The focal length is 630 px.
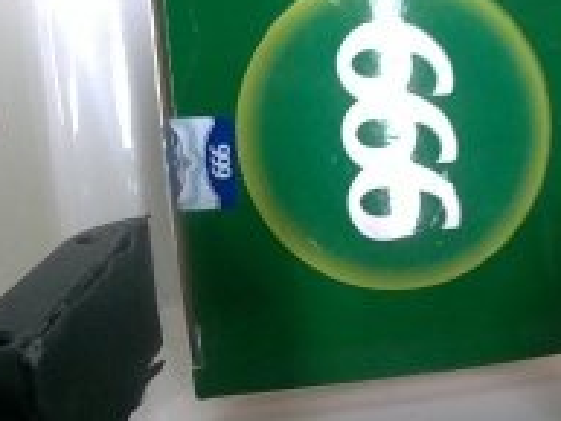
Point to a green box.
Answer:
(376, 132)

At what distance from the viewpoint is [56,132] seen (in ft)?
0.599

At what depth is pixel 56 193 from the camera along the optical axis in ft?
0.604

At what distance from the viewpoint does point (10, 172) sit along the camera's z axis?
184 millimetres

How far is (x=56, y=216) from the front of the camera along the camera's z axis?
185 millimetres

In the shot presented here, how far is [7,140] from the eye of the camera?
18.3cm

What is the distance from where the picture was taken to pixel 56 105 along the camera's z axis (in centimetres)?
18.2

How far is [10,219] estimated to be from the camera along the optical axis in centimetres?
18.5
